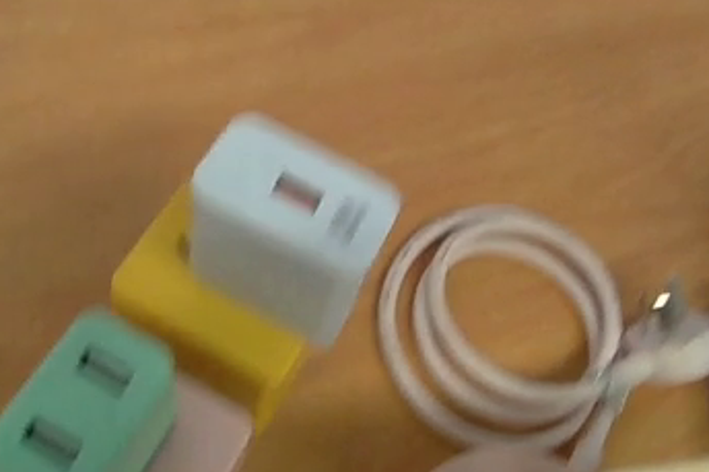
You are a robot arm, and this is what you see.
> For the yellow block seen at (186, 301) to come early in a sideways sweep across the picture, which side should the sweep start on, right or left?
Left.
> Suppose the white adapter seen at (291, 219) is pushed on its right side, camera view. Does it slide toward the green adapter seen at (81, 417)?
Yes.
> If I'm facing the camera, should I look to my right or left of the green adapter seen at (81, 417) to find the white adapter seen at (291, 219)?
Left.
